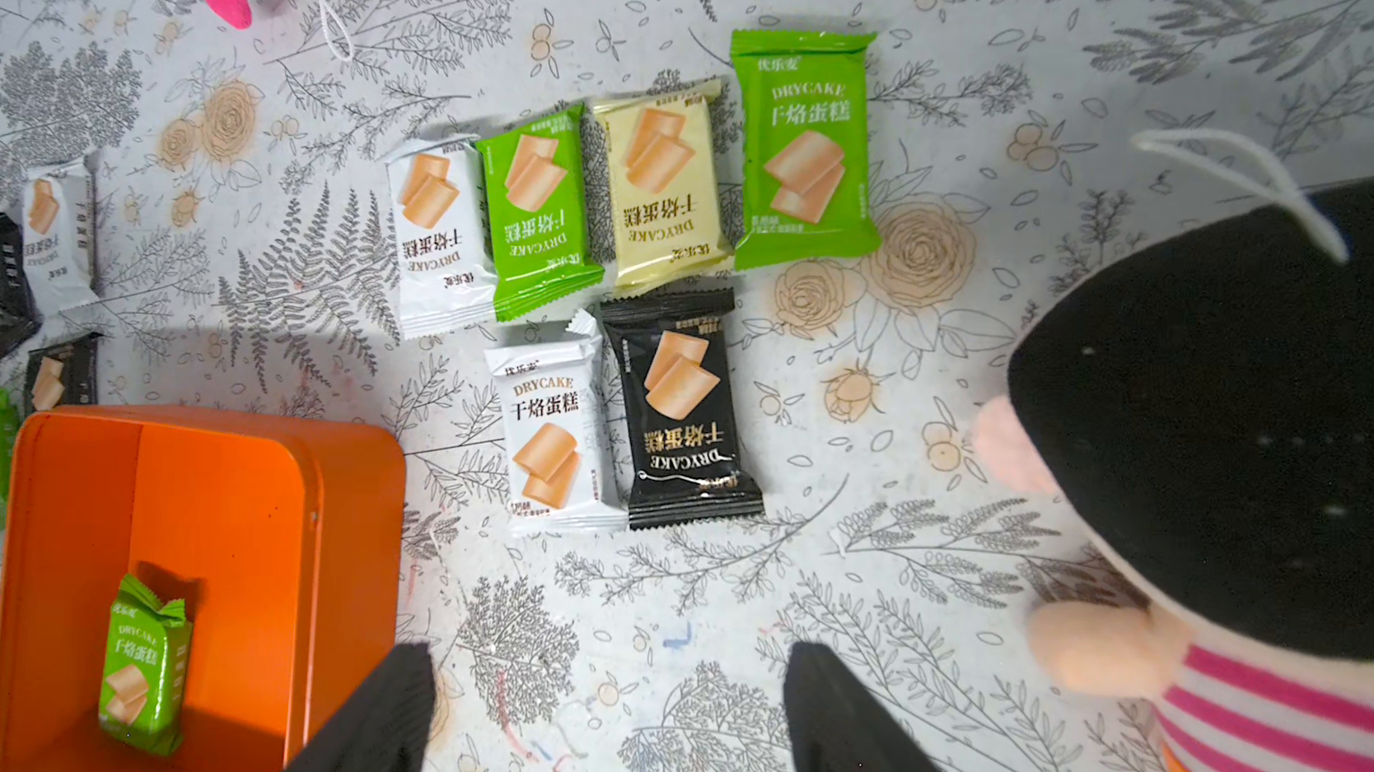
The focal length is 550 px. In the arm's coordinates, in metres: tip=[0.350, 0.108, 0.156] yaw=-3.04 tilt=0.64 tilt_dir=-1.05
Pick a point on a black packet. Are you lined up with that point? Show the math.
Black packet: pixel (690, 476)
Spot straight below the gripper: (710, 529)
Offset right in the picture: about -0.005 m
Offset up in the picture: about 0.022 m
Picture right, in the arm's axes = (cos(yaw), sin(yaw)) = (cos(-3.04), sin(-3.04)) = (-0.995, -0.101)
Picture up, in the arm's axes = (-sin(yaw), cos(yaw)) = (0.101, -0.995)
Move = offset right * picture right + offset up * picture up = -0.005 * (-0.995, -0.101) + 0.022 * (0.101, -0.995) = (0.007, -0.021) m
Target = tip + move = (0.350, 0.108) + (0.007, -0.021) = (0.357, 0.087) m
Distance to move = sqrt(0.007^2 + (-0.021)^2) = 0.022 m
Lined up (within 0.02 m)? 0.022 >= 0.02, so no
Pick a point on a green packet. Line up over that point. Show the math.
Green packet: pixel (800, 72)
Spot straight below the gripper: (710, 529)
Offset right in the picture: about 0.040 m
Offset up in the picture: about 0.164 m
Picture right, in the arm's axes = (cos(yaw), sin(yaw)) = (cos(-3.04), sin(-3.04)) = (-0.995, -0.101)
Picture up, in the arm's axes = (-sin(yaw), cos(yaw)) = (0.101, -0.995)
Move = offset right * picture right + offset up * picture up = 0.040 * (-0.995, -0.101) + 0.164 * (0.101, -0.995) = (-0.023, -0.167) m
Target = tip + move = (0.350, 0.108) + (-0.023, -0.167) = (0.327, -0.059) m
Distance to move = sqrt((-0.023)^2 + (-0.167)^2) = 0.169 m
Already lined up (within 0.02 m)? 0.169 >= 0.02, so no
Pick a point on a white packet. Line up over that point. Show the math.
White packet: pixel (558, 472)
Spot straight below the gripper: (710, 529)
Offset right in the picture: about -0.060 m
Offset up in the picture: about 0.021 m
Picture right, in the arm's axes = (cos(yaw), sin(yaw)) = (cos(-3.04), sin(-3.04)) = (-0.995, -0.101)
Picture up, in the arm's axes = (-sin(yaw), cos(yaw)) = (0.101, -0.995)
Move = offset right * picture right + offset up * picture up = -0.060 * (-0.995, -0.101) + 0.021 * (0.101, -0.995) = (0.062, -0.015) m
Target = tip + move = (0.350, 0.108) + (0.062, -0.015) = (0.412, 0.093) m
Distance to move = sqrt(0.062^2 + (-0.015)^2) = 0.064 m
Already lined up (within 0.02 m)? 0.064 >= 0.02, so no
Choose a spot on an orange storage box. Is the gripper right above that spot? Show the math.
Orange storage box: pixel (245, 510)
Spot straight below the gripper: (710, 529)
Offset right in the picture: about -0.247 m
Offset up in the picture: about -0.004 m
Picture right, in the arm's axes = (cos(yaw), sin(yaw)) = (cos(-3.04), sin(-3.04)) = (-0.995, -0.101)
Picture up, in the arm's axes = (-sin(yaw), cos(yaw)) = (0.101, -0.995)
Move = offset right * picture right + offset up * picture up = -0.247 * (-0.995, -0.101) + (-0.004) * (0.101, -0.995) = (0.245, 0.029) m
Target = tip + move = (0.350, 0.108) + (0.245, 0.029) = (0.595, 0.137) m
Distance to move = sqrt(0.245^2 + 0.029^2) = 0.247 m
Lined up (within 0.02 m)? 0.247 >= 0.02, so no
